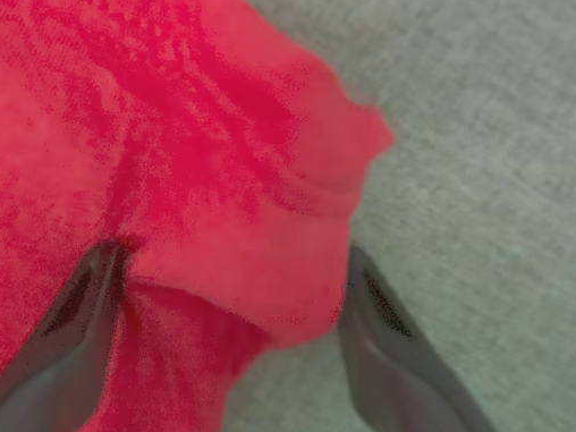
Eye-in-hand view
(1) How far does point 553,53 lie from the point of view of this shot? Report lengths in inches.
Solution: 4.0 in.
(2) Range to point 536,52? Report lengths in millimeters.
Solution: 101 mm.
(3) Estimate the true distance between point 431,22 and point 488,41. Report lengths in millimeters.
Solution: 10 mm.
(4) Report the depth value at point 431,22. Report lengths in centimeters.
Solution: 9.8 cm.
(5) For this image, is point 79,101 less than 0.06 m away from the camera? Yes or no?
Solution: No.
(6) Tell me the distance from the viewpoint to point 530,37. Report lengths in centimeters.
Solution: 10.0 cm.
